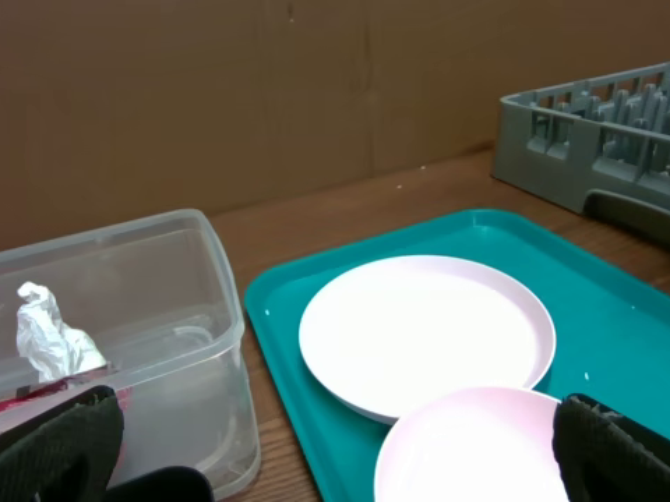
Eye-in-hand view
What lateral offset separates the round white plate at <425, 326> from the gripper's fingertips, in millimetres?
67 millimetres right
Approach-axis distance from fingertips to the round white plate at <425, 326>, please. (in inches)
8.9 inches
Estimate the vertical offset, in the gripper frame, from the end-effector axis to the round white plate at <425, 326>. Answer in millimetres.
139 millimetres down
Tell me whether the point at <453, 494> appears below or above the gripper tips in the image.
below
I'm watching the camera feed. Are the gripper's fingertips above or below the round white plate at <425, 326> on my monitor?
below
